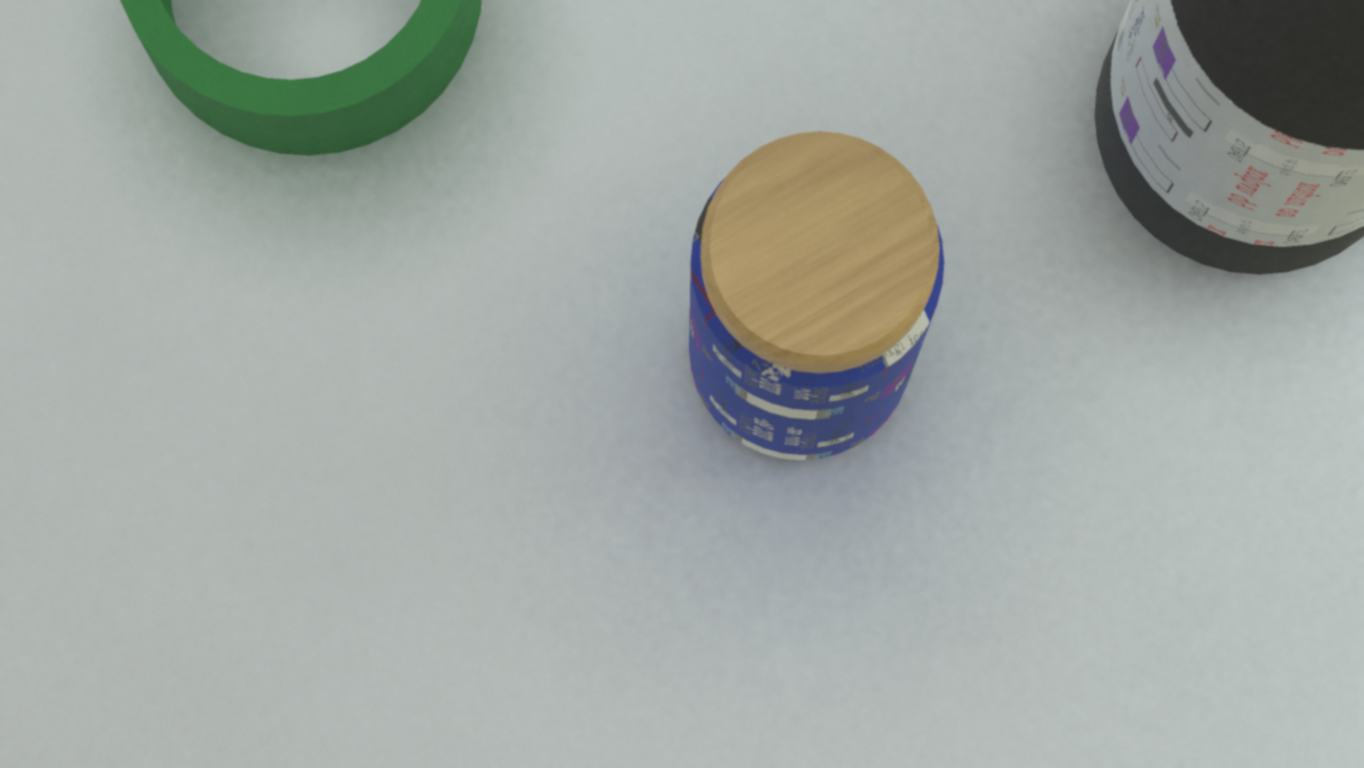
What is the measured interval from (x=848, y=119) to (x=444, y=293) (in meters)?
0.120

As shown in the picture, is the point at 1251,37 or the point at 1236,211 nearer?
the point at 1251,37

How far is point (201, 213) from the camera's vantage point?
1041 millimetres

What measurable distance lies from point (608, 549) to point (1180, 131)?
0.647 feet

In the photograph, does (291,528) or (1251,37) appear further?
(291,528)

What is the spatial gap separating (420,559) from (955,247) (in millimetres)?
167

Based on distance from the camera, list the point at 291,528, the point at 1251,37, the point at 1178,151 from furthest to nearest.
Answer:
the point at 291,528, the point at 1178,151, the point at 1251,37

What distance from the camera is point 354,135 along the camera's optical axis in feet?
3.379

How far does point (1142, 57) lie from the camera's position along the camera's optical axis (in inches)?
37.20

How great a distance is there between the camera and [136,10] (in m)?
1.001

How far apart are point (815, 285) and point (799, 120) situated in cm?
16.7

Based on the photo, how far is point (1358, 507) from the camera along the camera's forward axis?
3.376 feet

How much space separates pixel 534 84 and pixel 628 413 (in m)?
0.095

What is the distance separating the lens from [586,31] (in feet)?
3.443

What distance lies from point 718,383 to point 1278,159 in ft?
0.501

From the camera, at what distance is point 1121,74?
98.3cm

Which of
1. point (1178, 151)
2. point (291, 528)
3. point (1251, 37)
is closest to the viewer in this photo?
point (1251, 37)

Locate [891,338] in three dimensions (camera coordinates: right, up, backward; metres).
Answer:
(0.048, 0.010, -0.886)

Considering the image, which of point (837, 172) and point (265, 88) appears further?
point (265, 88)

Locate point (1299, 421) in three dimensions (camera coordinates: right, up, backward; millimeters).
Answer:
(166, -10, -1033)

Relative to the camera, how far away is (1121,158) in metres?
1.015

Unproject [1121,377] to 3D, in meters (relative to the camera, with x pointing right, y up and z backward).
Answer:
(0.119, 0.002, -1.034)

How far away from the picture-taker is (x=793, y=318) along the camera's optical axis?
885mm
